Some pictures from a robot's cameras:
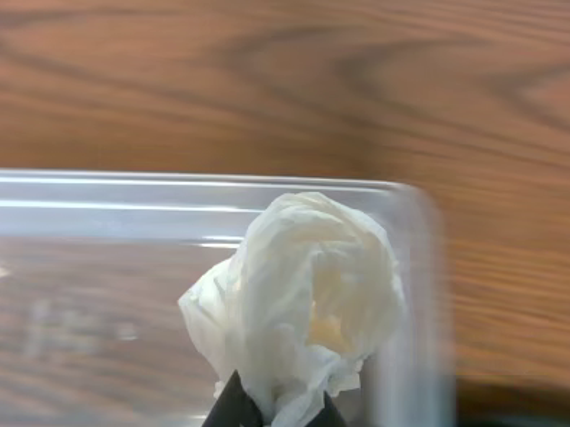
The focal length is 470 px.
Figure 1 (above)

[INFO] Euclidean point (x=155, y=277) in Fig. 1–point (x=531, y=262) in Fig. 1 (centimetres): 23.9
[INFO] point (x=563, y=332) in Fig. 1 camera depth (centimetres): 28.7
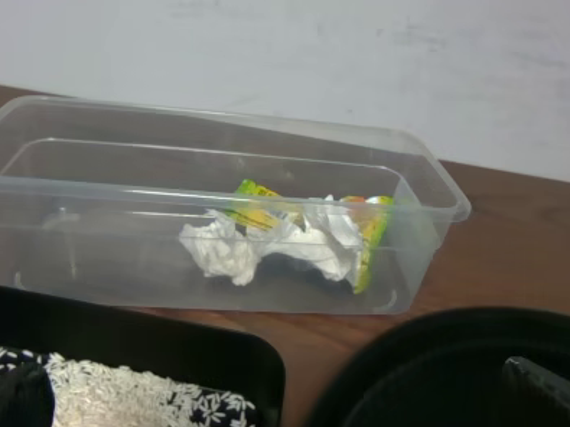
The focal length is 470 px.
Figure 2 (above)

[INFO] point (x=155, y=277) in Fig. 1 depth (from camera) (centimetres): 29.4
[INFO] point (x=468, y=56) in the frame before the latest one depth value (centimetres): 34.1
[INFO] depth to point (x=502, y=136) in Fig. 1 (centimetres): 32.3
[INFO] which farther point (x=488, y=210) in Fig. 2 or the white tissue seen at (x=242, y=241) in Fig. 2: point (x=488, y=210) in Fig. 2
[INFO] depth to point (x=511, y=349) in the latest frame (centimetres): 33.4
